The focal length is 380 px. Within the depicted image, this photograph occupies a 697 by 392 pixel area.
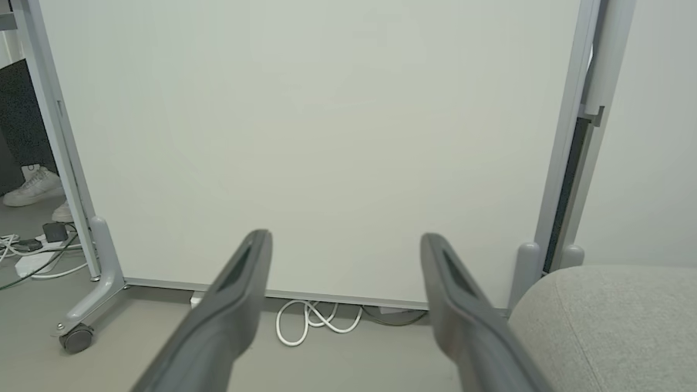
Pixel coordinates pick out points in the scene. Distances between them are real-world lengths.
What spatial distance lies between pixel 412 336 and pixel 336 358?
18.2 cm

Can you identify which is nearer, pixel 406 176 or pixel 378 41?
pixel 378 41

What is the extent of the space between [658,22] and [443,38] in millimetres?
325

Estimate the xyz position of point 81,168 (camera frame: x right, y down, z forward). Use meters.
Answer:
(-0.605, -0.062, 0.843)

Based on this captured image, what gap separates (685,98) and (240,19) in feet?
2.483

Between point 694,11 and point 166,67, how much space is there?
88.5cm

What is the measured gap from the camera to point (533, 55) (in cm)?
62.3

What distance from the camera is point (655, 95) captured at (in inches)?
23.92

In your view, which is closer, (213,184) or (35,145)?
(213,184)

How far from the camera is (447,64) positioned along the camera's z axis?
648 mm

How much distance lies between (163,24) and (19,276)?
940mm

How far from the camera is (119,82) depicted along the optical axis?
2.473ft

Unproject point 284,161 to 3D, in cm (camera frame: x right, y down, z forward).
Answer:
(-13.0, -6.8, 75.8)

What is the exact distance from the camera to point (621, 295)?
0.386m

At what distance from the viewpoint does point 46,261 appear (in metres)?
1.147

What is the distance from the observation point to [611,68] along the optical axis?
608mm

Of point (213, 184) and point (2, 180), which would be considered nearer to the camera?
point (213, 184)

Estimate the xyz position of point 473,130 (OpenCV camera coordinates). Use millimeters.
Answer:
(222, -117, 679)

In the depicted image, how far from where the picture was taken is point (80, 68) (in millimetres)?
756

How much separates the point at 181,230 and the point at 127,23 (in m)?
0.427

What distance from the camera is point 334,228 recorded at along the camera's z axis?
0.792 meters

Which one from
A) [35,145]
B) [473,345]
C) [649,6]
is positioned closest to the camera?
[473,345]

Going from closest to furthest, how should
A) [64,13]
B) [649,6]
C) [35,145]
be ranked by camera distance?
[649,6] → [64,13] → [35,145]
